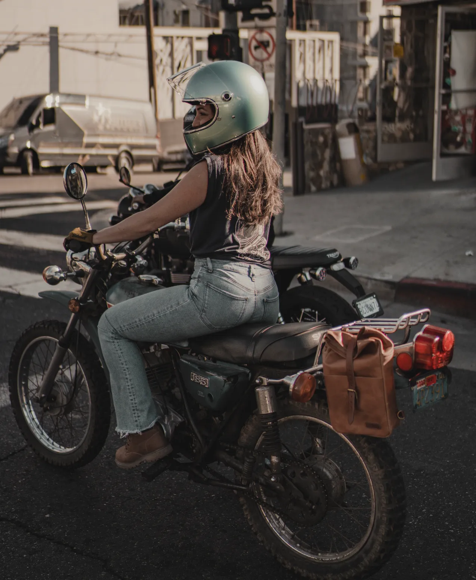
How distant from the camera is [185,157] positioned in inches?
965

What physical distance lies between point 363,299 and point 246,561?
77.2 inches

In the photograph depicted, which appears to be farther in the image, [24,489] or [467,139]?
[467,139]

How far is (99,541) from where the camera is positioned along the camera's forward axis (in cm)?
341

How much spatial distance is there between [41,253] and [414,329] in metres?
4.95

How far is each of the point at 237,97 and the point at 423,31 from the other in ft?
41.6

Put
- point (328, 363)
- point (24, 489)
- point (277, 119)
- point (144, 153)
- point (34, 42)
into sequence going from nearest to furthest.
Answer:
point (328, 363) < point (24, 489) < point (277, 119) < point (144, 153) < point (34, 42)

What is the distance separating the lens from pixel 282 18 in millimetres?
9383

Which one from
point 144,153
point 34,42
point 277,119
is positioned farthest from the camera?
point 34,42

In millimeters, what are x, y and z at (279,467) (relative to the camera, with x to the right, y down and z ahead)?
(161, 691, 3078)

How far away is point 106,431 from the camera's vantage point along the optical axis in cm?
388

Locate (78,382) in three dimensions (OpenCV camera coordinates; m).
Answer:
(-0.80, 0.47, 3.97)

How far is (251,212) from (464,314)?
15.2 feet

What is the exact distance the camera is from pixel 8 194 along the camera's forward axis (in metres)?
16.0

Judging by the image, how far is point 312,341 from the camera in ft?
9.83

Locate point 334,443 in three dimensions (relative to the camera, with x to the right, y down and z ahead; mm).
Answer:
(371, 590, 3051)

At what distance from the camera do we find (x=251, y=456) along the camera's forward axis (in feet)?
10.3

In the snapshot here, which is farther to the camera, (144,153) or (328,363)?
(144,153)

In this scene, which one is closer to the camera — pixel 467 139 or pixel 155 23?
pixel 467 139

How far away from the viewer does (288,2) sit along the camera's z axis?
381 inches

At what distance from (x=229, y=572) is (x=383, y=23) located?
1268 cm

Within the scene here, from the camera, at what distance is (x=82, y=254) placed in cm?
386

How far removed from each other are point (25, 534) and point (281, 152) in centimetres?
671
